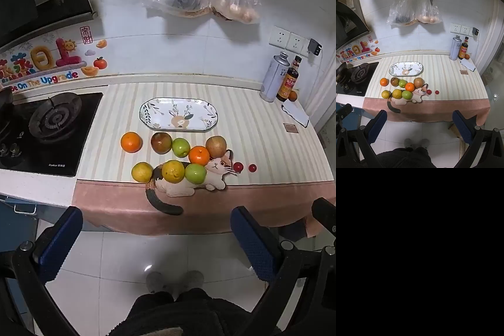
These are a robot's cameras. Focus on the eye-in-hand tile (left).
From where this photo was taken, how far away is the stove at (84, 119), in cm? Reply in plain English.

Measured from the camera, the stove at (84, 119) is 65 centimeters away.

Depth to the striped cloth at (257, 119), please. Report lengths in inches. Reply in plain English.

The depth of the striped cloth at (257, 119) is 25 inches.

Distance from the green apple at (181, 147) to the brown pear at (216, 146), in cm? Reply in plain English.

The 3D distance between the brown pear at (216, 146) and the green apple at (181, 147) comes to 11 centimeters.

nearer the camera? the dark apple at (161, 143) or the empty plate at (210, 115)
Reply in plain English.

From the camera's viewpoint, the closer of the dark apple at (161, 143) and the empty plate at (210, 115) is the dark apple.

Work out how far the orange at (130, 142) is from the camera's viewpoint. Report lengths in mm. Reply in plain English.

Measured from the camera, the orange at (130, 142) is 533 millimeters away.

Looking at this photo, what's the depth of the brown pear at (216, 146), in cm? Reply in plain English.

In this image, the depth of the brown pear at (216, 146) is roughly 51 centimeters.

